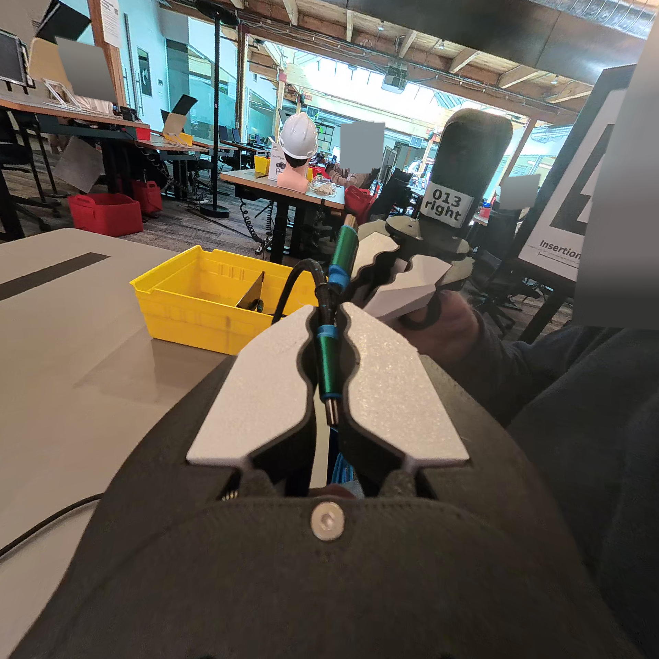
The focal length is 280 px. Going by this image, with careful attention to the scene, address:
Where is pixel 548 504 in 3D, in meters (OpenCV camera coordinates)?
(0.044, 0.035, 0.055)

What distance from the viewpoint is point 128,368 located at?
1.317ft

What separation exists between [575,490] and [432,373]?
23.1cm

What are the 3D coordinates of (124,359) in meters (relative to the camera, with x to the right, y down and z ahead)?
(-0.307, 0.045, 0.414)

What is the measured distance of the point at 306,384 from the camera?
82mm

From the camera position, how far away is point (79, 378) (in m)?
0.37

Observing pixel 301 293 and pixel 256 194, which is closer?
pixel 301 293

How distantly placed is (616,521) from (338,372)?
0.744 feet

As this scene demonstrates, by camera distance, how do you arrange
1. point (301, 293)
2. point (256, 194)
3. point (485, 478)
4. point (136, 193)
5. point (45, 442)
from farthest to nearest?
1. point (136, 193)
2. point (256, 194)
3. point (301, 293)
4. point (45, 442)
5. point (485, 478)

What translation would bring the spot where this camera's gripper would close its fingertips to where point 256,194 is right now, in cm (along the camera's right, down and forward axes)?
(-45.3, -83.0, 158.2)

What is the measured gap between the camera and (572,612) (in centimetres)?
4.1

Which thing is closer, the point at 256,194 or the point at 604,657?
the point at 604,657

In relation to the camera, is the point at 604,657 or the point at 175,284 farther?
the point at 175,284

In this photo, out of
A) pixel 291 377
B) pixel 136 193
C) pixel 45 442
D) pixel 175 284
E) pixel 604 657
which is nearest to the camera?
pixel 604 657

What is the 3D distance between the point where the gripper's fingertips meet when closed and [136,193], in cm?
380.2

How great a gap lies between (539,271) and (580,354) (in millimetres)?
282

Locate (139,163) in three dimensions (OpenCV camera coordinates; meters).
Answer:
(-1.994, -1.738, 2.902)

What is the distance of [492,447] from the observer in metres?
0.07

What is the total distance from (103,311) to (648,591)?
0.70 m

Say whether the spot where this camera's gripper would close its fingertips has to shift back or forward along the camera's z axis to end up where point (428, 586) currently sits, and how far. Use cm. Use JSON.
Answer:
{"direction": "back", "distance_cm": 10.1}

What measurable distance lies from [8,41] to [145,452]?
386.1 centimetres

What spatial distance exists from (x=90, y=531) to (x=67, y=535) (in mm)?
298

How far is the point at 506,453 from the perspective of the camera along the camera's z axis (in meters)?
0.06

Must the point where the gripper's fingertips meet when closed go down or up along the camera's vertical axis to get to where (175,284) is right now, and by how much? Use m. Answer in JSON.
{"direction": "up", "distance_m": 0.072}

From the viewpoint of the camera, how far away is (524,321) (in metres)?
2.78

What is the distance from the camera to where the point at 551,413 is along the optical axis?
0.880ft

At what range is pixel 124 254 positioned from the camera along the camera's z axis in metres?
0.69
